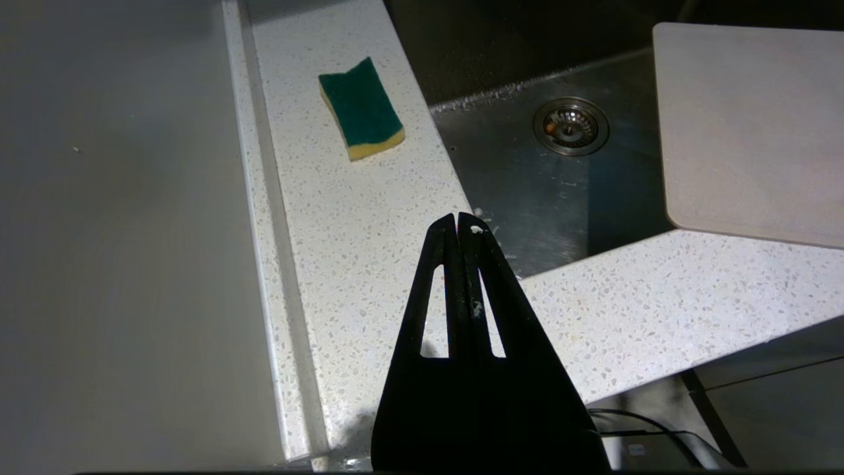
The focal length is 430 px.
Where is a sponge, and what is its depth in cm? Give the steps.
Location: (361, 109)
Edge pixels: (335, 120), (388, 96)
Size in pixels = √((388 - 335)² + (120 - 96)²) = 58 px
Real size ≈ 5.4 cm
Distance = focal length · real size / size in pixels = 430 · 5.4 / 58 = 40.0 cm
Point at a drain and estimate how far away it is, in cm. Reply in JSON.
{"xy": [572, 125], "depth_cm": 66.8}
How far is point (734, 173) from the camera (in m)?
0.369
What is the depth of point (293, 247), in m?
0.358
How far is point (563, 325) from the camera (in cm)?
31.9
